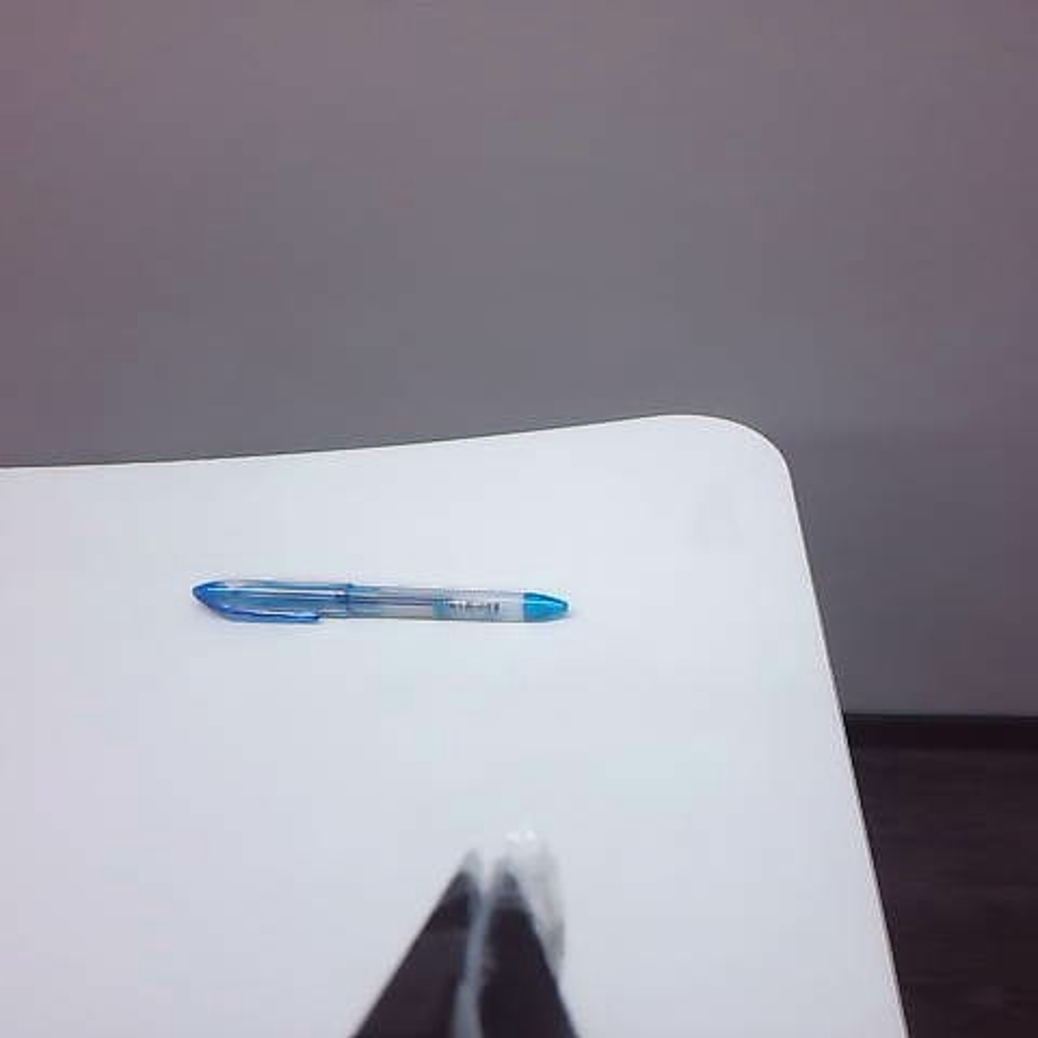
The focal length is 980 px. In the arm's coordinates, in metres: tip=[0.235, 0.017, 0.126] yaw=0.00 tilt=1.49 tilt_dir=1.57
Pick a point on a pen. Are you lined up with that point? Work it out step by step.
Pen: at (238, 600)
Where the gripper would land if lowered straight down: below the image
Offset right in the image ~ -0.143 m
Offset up in the image ~ 0.248 m
Image right, in the arm's axes = (cos(yaw), sin(yaw)) = (cos(0.00), sin(0.00)) = (1.000, 0.000)
Image up, in the arm's axes = (-sin(yaw), cos(yaw)) = (0.000, 1.000)
Move = offset right * image right + offset up * image up = -0.143 * (1.000, 0.000) + 0.248 * (0.000, 1.000) = (-0.143, 0.248) m
Target = tip + move = (0.235, 0.017) + (-0.143, 0.248) = (0.092, 0.265) m
Distance to move = sqrt((-0.143)**2 + 0.248**2) = 0.286 m
Lined up (within 0.02 m)? 0.286 >= 0.02, so no
